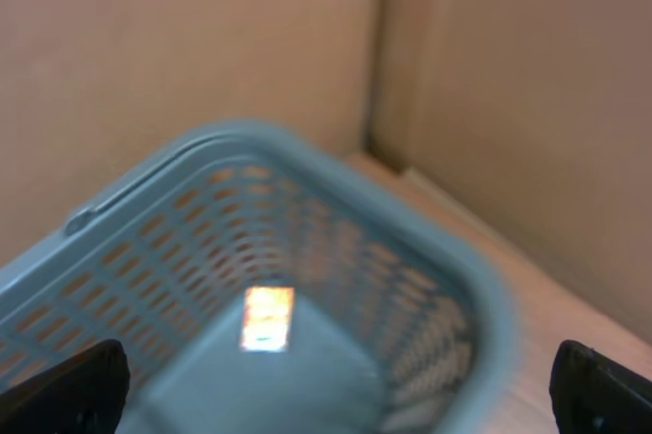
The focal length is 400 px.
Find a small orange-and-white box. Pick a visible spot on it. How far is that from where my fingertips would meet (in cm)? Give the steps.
Where the fingertips would meet: pixel (329, 364), depth ≈ 9.5 cm
Small orange-and-white box: pixel (267, 300), depth ≈ 49.1 cm
Ahead = object depth − fingertip depth = 49.1 − 9.5 = 39.6 cm
Right of the fingertips ≈ -8.1 cm
Down from the fingertips ≈ 6.1 cm
Distance = √(ahead² + right² + down²) = √(39.6² + (-8.1)² + 6.1²) = 40.9 cm
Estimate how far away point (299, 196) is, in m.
0.360
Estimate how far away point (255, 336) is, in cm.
47.2
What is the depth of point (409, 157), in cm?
68.5
